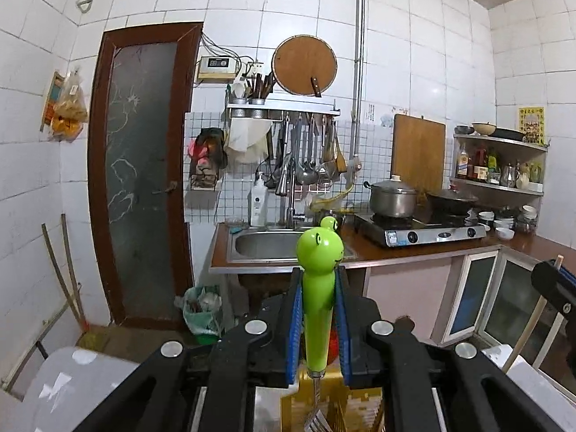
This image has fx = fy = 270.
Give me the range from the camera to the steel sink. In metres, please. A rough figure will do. 1.2 m.
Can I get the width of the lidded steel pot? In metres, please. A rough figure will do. 0.2 m.
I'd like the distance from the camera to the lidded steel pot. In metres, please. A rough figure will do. 1.3 m.
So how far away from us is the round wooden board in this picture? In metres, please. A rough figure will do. 1.4 m.
